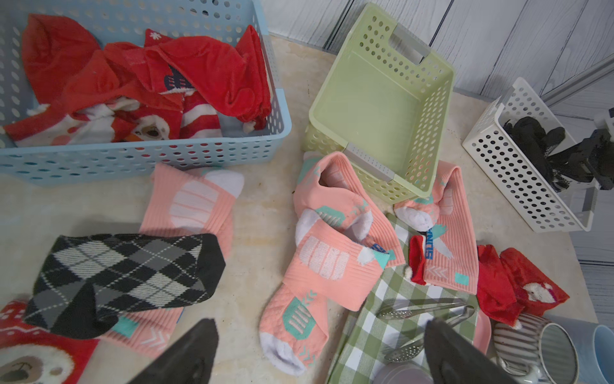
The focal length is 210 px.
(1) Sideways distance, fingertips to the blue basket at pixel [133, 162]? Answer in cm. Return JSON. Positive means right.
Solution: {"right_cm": -20.3}
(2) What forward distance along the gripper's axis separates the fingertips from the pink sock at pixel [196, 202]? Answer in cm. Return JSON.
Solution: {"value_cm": 15.5}
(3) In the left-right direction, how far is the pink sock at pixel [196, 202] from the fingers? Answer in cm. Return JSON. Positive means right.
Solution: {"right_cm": -13.3}
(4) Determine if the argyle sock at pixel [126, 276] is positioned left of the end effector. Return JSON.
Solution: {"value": true}
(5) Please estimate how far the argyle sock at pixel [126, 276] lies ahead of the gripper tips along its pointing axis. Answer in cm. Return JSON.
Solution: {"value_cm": 10.2}
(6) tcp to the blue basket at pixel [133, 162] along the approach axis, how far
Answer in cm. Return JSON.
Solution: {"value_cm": 17.2}
